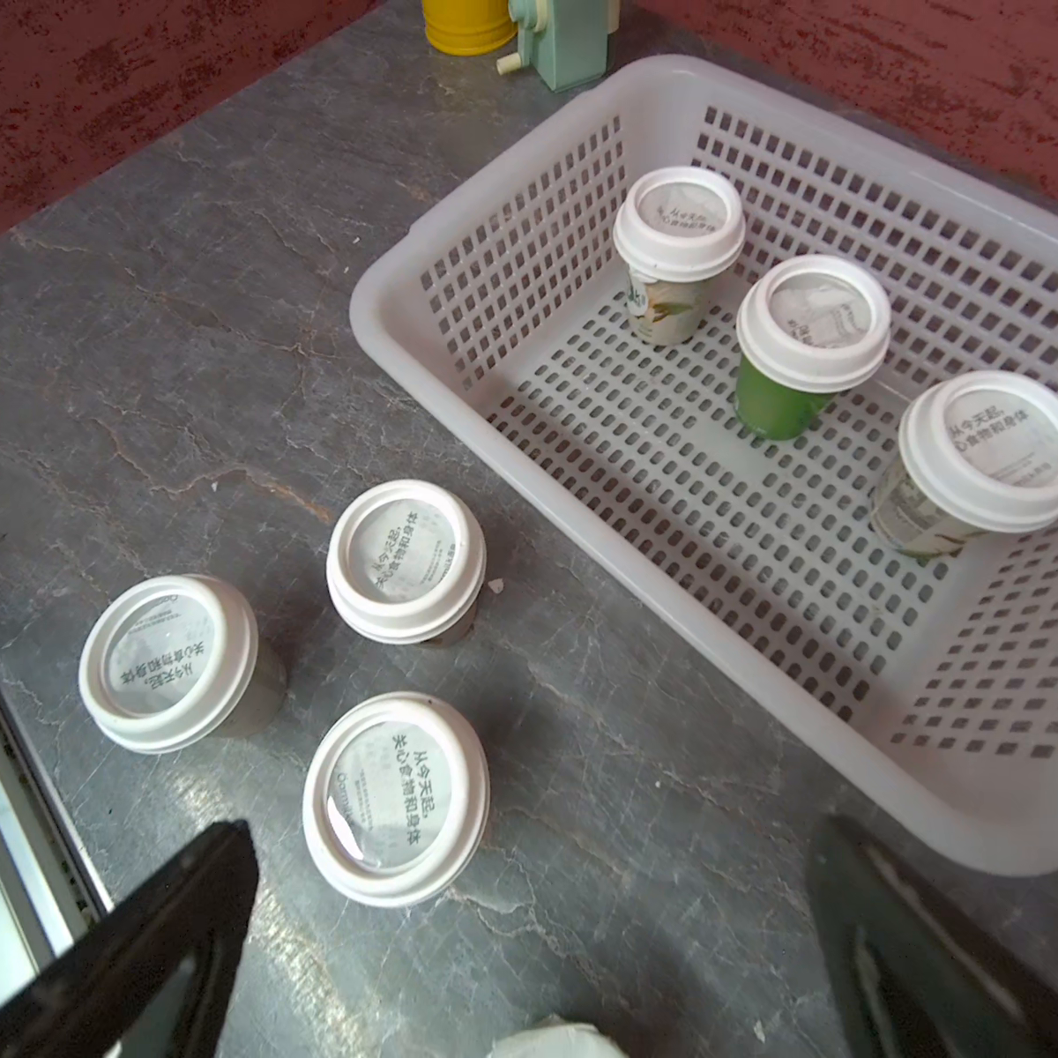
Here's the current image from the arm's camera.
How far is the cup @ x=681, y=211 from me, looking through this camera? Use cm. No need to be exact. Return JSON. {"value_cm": 34}
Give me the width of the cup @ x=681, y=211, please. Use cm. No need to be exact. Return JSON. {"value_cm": 6}
